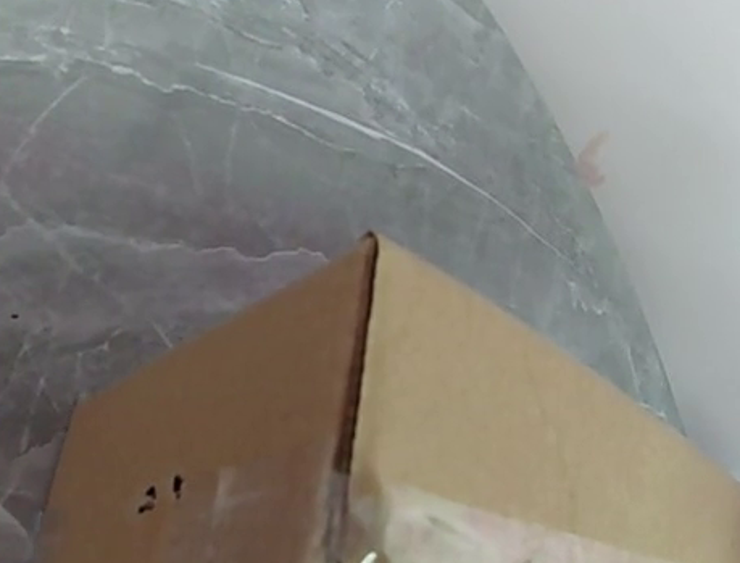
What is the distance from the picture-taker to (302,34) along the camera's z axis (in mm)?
380

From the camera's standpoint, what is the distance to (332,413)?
0.327ft

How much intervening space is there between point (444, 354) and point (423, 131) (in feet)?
1.097

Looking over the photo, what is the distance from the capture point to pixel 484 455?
0.112 meters

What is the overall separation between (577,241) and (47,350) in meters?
0.426

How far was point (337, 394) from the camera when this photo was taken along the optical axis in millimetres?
101

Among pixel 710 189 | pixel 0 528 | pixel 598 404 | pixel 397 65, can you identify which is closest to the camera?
pixel 598 404

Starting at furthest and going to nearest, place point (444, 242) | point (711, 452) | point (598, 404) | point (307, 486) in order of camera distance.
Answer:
point (711, 452)
point (444, 242)
point (598, 404)
point (307, 486)

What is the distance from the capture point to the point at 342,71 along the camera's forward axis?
0.394m

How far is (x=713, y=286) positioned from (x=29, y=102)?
61.3 centimetres

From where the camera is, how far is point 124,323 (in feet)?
0.826

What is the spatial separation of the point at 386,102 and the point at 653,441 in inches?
11.99

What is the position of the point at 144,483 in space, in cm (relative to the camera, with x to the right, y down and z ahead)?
(-5.0, 4.5, 14.2)

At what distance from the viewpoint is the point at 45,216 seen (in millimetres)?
241

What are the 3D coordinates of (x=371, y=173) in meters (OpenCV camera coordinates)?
(0.002, -0.061, 0.380)

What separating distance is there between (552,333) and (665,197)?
257 millimetres

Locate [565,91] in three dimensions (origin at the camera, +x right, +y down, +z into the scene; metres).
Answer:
(0.198, -0.192, 0.636)

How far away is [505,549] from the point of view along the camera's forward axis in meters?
0.108

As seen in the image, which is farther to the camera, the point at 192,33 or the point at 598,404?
the point at 192,33

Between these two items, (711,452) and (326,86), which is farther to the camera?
(711,452)

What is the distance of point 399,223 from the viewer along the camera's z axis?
381mm

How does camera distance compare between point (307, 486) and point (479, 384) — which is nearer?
point (307, 486)
